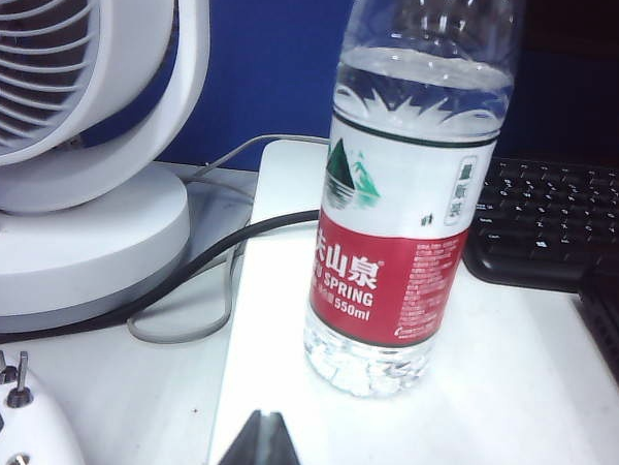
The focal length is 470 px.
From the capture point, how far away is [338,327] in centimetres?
17.1

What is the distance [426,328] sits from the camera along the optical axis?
171 mm

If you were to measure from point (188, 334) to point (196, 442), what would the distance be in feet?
0.229

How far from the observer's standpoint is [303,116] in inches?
18.79

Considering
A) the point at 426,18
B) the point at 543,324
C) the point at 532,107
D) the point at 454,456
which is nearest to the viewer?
the point at 426,18

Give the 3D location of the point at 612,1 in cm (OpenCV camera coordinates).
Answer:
(22.2, -16.9, 34.0)

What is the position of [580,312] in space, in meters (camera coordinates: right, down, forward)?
(0.151, 0.045, 0.262)

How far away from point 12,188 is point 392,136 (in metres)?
0.228

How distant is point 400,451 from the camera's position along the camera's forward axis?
0.566 feet

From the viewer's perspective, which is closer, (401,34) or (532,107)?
(401,34)

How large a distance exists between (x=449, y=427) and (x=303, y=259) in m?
0.119

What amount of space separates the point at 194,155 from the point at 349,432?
38.6cm

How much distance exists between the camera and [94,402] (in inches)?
8.94

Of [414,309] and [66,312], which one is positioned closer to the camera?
[414,309]

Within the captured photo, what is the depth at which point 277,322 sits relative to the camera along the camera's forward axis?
0.222 meters

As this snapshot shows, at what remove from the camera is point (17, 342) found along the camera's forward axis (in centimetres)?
25.7

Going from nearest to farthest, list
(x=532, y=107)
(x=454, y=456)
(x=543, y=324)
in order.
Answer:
(x=454, y=456)
(x=543, y=324)
(x=532, y=107)

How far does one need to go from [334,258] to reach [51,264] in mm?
159

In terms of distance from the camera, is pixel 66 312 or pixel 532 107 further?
pixel 532 107

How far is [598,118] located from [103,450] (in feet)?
1.692

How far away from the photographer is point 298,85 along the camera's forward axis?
0.460 metres

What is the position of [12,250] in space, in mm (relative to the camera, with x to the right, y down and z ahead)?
(-153, 9, 244)

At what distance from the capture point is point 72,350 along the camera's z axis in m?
0.254
